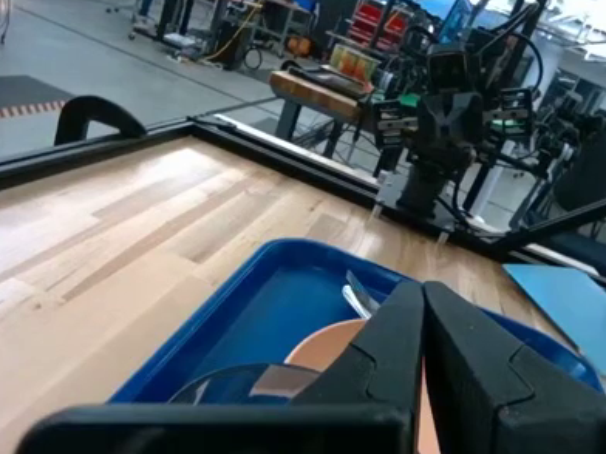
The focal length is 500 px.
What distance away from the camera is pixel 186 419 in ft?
0.12

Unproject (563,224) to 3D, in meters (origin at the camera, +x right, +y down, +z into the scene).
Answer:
(0.387, -0.003, 0.697)

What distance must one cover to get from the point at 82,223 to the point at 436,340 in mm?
448

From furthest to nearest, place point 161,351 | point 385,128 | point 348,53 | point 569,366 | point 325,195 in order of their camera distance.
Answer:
point 348,53 → point 325,195 → point 385,128 → point 569,366 → point 161,351

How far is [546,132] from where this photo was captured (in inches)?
65.83

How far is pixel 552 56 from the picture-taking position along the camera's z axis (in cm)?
471.4

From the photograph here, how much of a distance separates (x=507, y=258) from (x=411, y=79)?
121.2 cm

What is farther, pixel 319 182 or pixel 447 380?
pixel 319 182

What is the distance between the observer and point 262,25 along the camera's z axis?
5478mm

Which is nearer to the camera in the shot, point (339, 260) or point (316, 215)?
point (339, 260)

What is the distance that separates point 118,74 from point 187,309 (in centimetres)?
419.6

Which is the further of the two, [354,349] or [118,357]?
[118,357]

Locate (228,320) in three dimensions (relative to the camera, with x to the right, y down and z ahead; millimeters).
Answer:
(-56, 72, 400)

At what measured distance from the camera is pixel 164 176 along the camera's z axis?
626 mm

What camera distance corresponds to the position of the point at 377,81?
5.763 feet

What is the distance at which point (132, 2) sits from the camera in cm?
591.2

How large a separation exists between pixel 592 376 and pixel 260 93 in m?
4.93

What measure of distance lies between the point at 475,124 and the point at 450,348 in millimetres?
516

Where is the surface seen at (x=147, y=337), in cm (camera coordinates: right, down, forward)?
(-10.5, 7.6, 36.4)

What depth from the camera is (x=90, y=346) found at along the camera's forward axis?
34.2 cm

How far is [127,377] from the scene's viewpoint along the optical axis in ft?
1.07

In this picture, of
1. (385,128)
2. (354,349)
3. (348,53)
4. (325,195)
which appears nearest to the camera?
(354,349)

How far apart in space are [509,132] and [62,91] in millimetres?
3506
